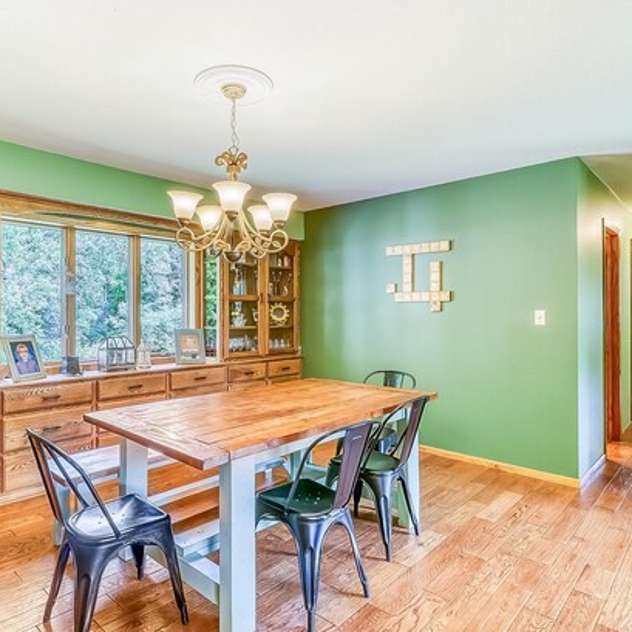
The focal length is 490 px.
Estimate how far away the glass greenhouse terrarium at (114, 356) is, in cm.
387.7
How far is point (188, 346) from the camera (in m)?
4.320
